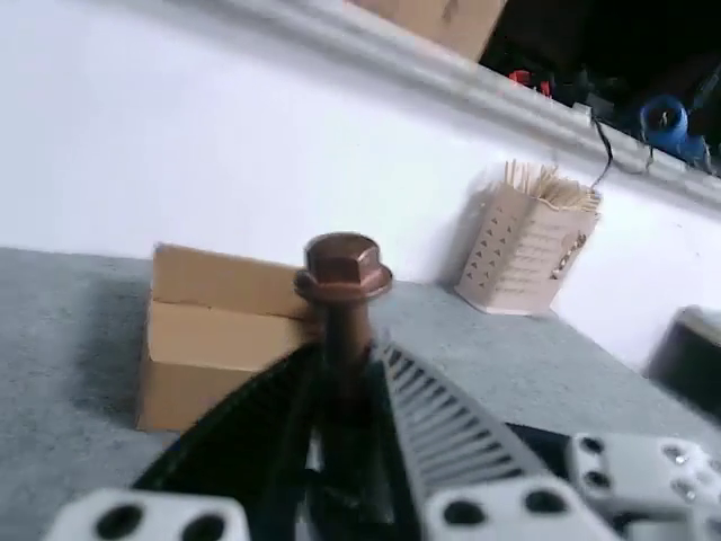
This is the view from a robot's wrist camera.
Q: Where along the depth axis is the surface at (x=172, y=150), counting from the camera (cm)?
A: ~42.6 cm
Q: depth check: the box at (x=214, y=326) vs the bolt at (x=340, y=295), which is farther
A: the box
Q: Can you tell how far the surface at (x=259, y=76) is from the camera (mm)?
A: ~428 mm
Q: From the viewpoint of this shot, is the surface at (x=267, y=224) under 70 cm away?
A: yes
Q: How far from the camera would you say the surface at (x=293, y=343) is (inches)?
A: ~16.2 in
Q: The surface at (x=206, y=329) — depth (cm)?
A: ~38.6 cm
